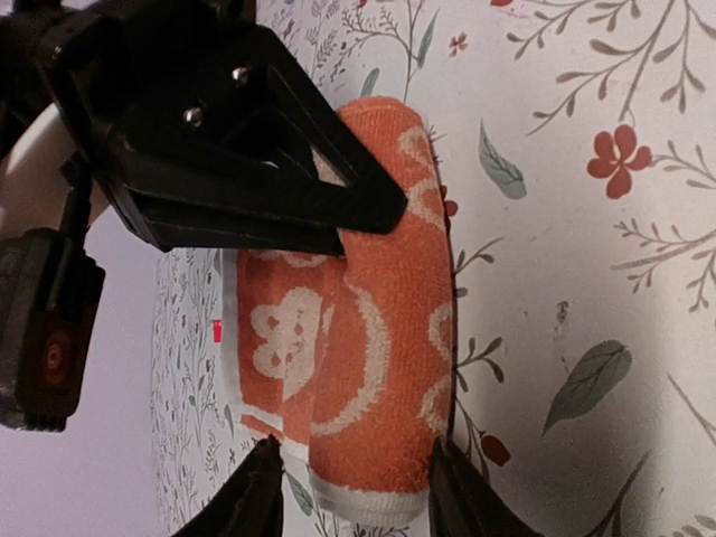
camera range to the towel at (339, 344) (cm)	10
camera range to the floral cloth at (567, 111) (cm)	9
side shift to align with the floral cloth (cm; use signs: + is right)	6
